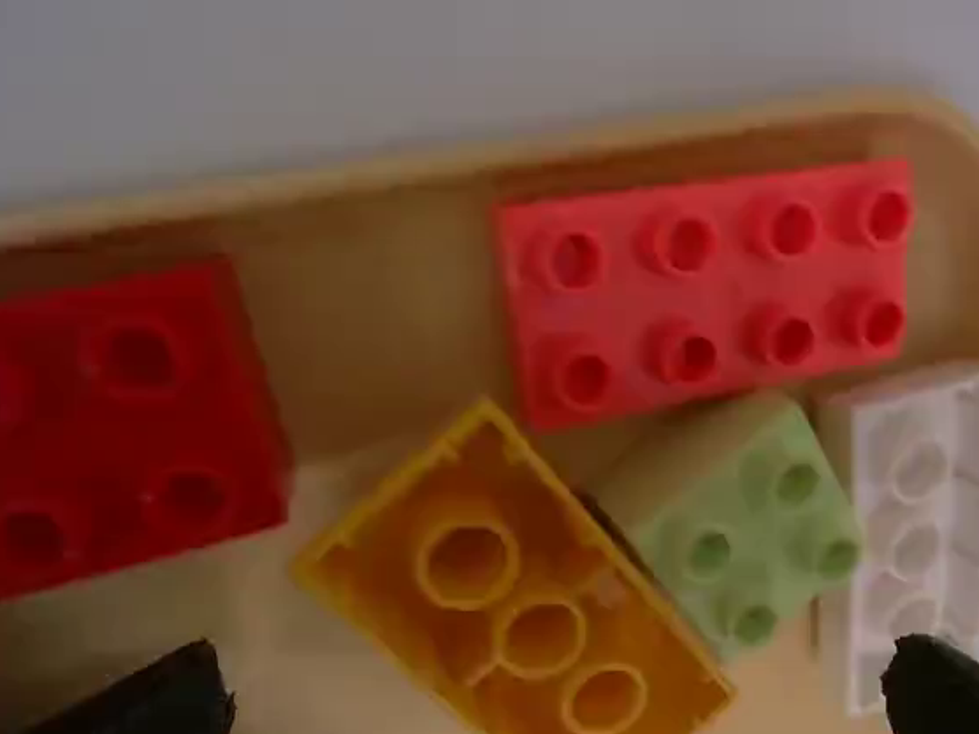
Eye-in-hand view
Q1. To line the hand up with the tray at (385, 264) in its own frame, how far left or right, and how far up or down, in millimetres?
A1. Go 25 mm to the left and 51 mm up.

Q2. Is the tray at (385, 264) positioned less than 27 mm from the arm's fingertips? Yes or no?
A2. No

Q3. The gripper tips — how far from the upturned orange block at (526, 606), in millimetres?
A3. About 11 mm straight-line.

